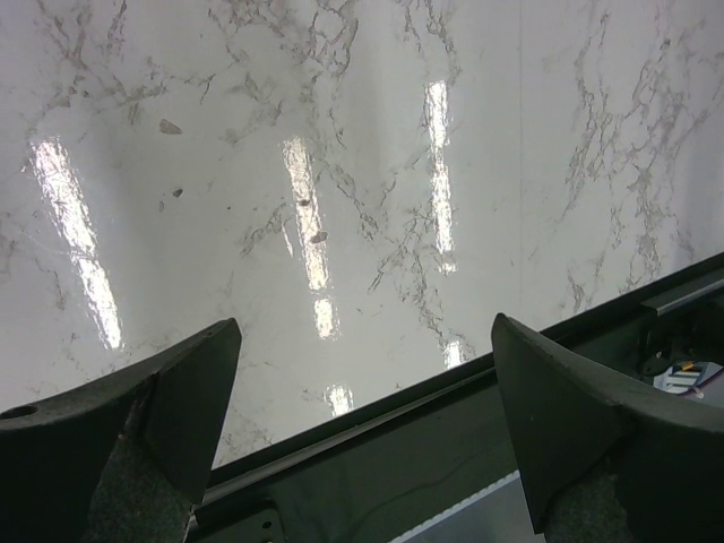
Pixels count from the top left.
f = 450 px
Distance of point (560, 242) from the lens, in inches? Format: JSON Answer: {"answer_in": 15.1}
Which is at a greater distance from the camera, point (234, 105) or point (666, 40)? Format: JSON Answer: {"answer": "point (666, 40)"}
depth from camera for point (356, 332)
(Unit: inches) Format: JSON Answer: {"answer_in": 12.4}
From where the camera stands, is point (583, 175) or point (553, 421) closer? Format: JSON Answer: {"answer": "point (553, 421)"}
What's the range from the camera to point (549, 128), in inches? Format: JSON Answer: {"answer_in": 13.4}
